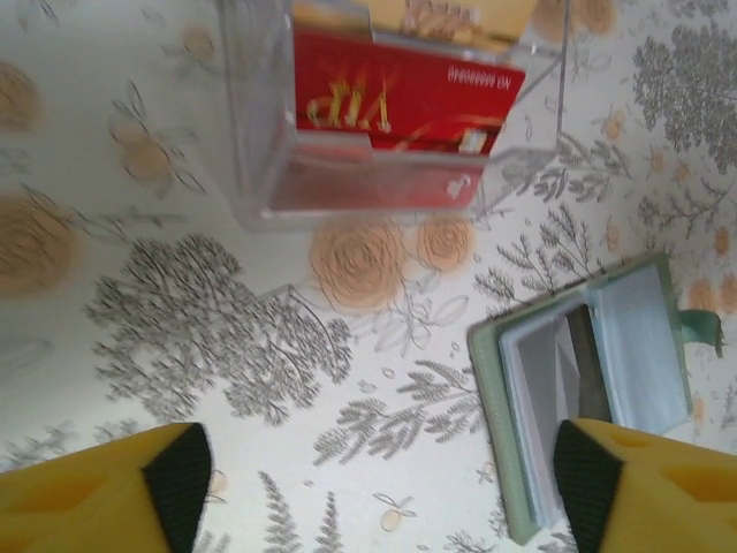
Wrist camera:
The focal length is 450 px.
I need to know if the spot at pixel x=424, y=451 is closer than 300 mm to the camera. yes
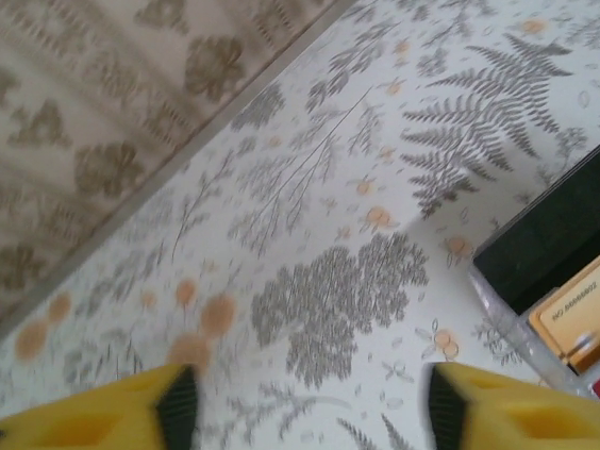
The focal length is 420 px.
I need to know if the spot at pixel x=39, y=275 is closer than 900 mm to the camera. yes
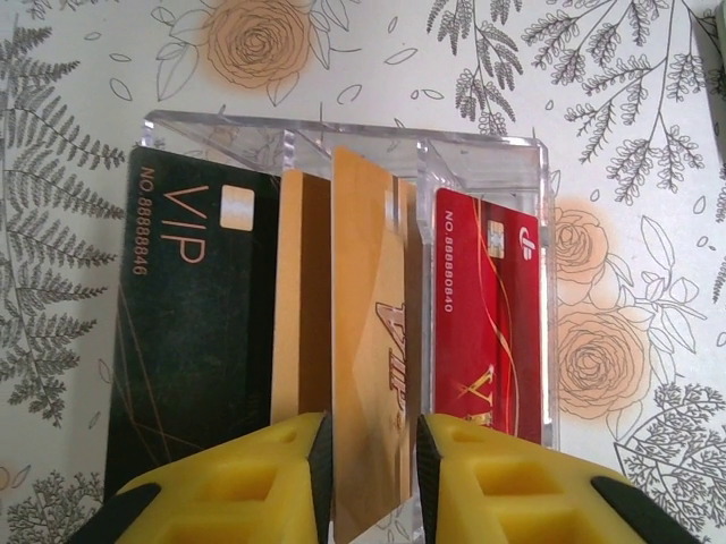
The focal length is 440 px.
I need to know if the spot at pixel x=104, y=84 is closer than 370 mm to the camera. yes
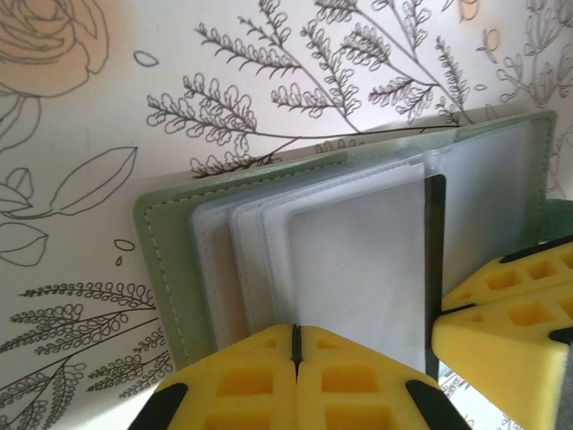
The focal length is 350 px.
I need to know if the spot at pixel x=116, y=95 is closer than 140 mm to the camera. yes
